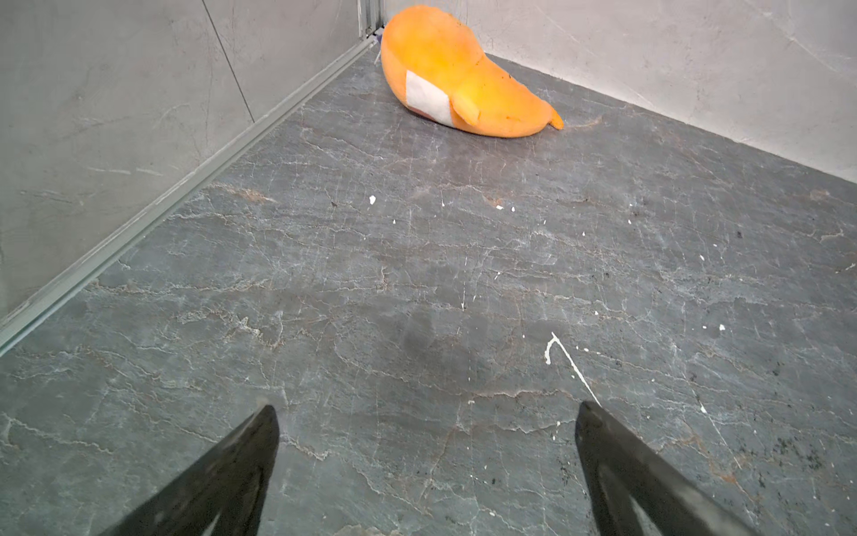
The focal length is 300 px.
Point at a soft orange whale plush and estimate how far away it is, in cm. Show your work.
Pixel: (459, 78)
Opposite edges: (389, 21), (511, 137)
Size in the image = sqrt((511 - 389)^2 + (137 - 21)^2) = 168 px
Physical size ≈ 17.5 cm
Depth = focal length * physical size / size in the image = 300 * 17.5 / 168 = 31.2 cm
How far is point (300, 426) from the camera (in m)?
0.198
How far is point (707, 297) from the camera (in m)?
0.275
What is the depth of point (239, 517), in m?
0.080
